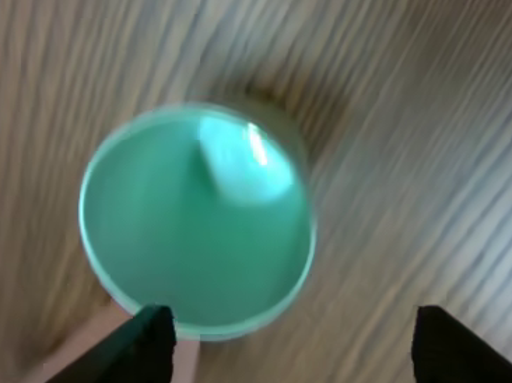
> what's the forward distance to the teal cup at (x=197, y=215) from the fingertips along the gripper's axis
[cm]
10 cm more.
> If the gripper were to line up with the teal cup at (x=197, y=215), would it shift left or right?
For the teal cup at (x=197, y=215), it's left.
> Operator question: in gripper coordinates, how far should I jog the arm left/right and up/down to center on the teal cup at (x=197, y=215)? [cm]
The gripper should go 4 cm left and 3 cm down.
